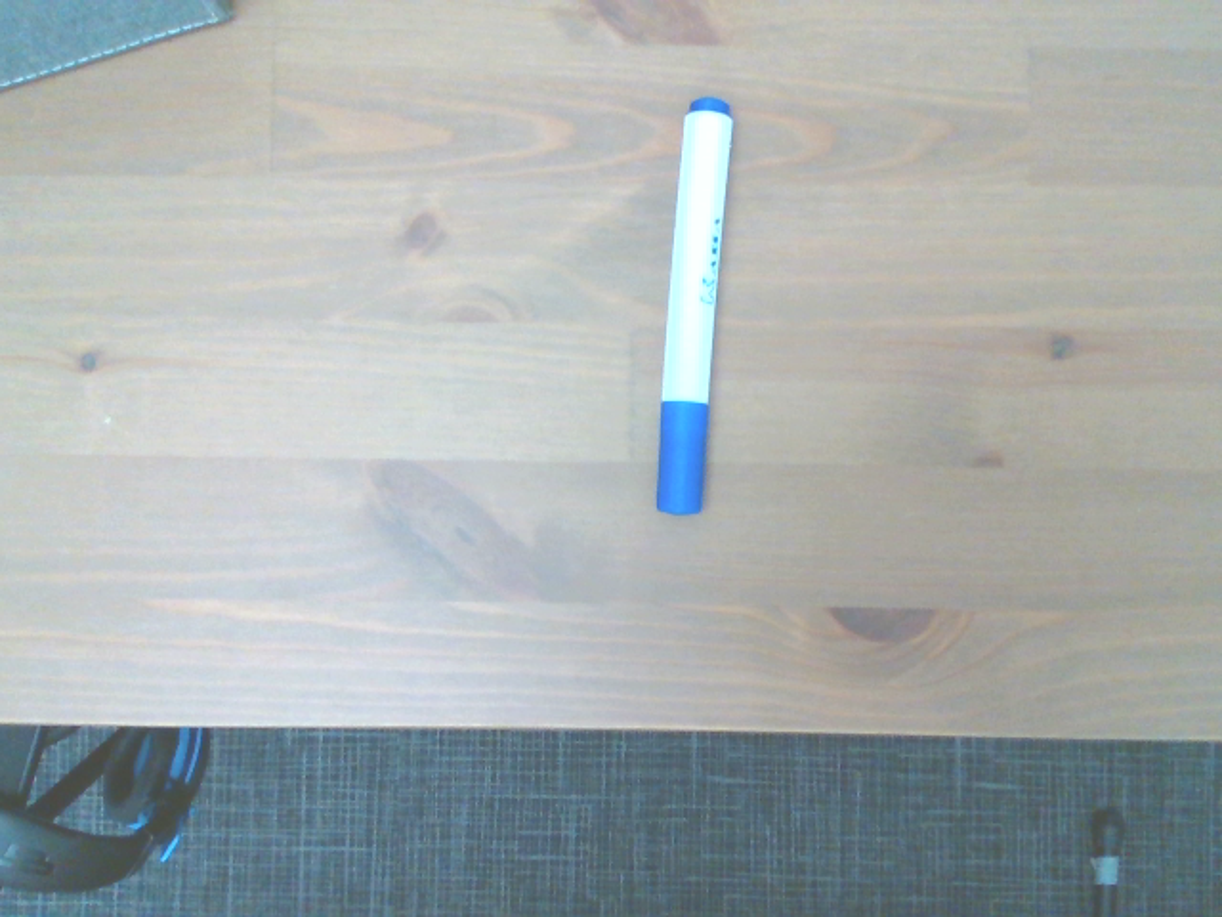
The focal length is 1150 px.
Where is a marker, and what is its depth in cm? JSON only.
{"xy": [688, 308], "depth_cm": 35.9}
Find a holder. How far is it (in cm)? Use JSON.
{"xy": [105, 35], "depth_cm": 37.0}
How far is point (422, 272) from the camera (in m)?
0.37
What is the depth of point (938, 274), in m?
0.37
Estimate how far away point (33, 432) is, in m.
0.37
